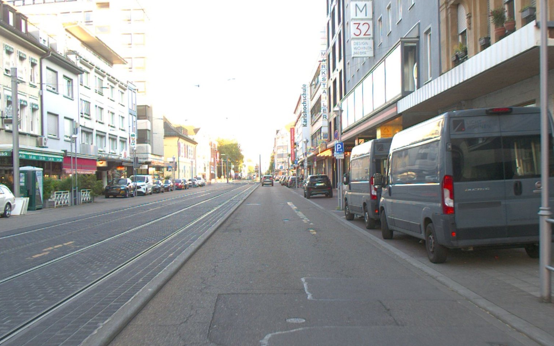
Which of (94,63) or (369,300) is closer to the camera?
(369,300)

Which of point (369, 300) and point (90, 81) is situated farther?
point (90, 81)

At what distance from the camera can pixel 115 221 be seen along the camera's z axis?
65.3 feet

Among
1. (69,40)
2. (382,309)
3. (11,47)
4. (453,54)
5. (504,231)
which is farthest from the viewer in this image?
(69,40)

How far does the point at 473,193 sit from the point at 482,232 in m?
0.62

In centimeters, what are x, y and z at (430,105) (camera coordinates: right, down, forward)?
(533, -221, 2026)

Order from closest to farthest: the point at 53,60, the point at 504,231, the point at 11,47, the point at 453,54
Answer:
the point at 504,231
the point at 453,54
the point at 11,47
the point at 53,60

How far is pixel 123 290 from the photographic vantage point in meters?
7.47

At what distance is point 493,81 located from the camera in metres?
15.1

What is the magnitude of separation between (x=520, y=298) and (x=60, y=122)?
4479 centimetres

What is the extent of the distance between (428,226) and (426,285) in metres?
2.62

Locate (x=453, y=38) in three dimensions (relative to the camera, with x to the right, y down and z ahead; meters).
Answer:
(6.40, -4.65, 21.17)

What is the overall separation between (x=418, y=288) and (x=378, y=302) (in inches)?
42.1

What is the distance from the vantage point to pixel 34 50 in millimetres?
41464

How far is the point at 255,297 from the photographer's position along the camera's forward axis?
742 cm

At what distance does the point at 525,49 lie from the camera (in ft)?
36.6

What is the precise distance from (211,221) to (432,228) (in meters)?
9.89

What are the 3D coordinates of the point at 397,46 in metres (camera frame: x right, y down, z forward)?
(5.35, -5.35, 25.96)

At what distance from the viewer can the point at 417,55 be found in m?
25.1

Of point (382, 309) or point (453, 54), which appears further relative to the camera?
point (453, 54)

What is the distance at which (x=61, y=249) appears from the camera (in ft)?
40.6

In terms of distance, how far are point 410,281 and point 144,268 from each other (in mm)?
4094

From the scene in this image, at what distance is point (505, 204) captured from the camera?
30.7 ft
